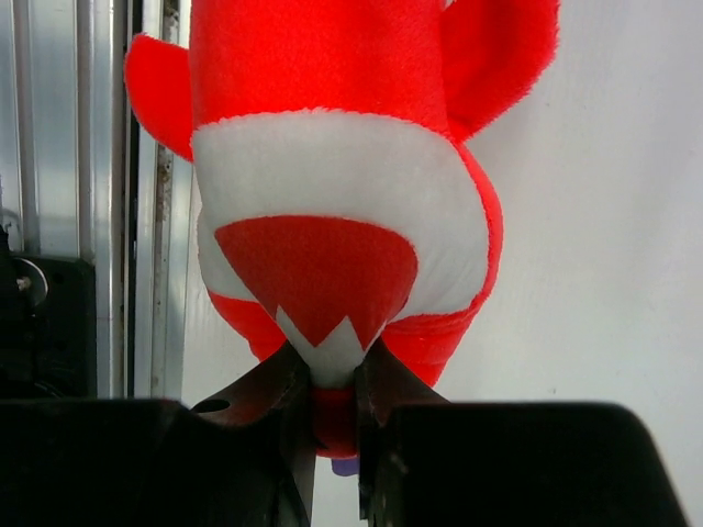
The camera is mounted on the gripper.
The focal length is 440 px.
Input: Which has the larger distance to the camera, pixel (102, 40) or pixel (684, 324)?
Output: Pixel (684, 324).
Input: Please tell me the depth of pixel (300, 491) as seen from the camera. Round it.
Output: 0.08m.
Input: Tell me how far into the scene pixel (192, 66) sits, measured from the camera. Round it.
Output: 0.10m.
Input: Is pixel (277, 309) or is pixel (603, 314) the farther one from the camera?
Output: Pixel (603, 314).
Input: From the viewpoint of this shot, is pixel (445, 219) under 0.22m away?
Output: Yes.
